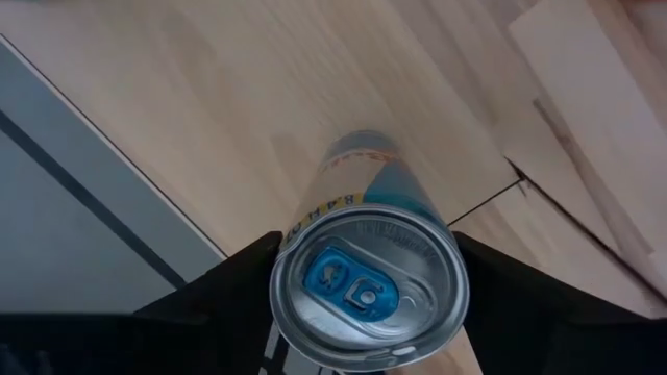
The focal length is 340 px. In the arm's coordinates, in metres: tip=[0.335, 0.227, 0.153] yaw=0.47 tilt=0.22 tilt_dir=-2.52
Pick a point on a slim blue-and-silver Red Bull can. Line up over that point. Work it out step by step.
Slim blue-and-silver Red Bull can: pixel (367, 280)
Where the gripper would land: (366, 249)
Gap right in the picture: about 0.003 m
Gap up in the picture: about 0.003 m
Picture right, in the arm's axes = (cos(yaw), sin(yaw)) = (cos(0.47), sin(0.47)) = (0.892, 0.453)
Picture up, in the arm's axes = (-sin(yaw), cos(yaw)) = (-0.453, 0.892)
Move = gap right * picture right + gap up * picture up = 0.003 * (0.892, 0.453) + 0.003 * (-0.453, 0.892) = (0.001, 0.004) m
Goal = tip + move = (0.335, 0.227) + (0.001, 0.004) = (0.336, 0.231) m
Distance to move = sqrt(0.001^2 + 0.004^2) = 0.004 m
Lined up already (within 0.02 m)? 0.004 < 0.02, so yes
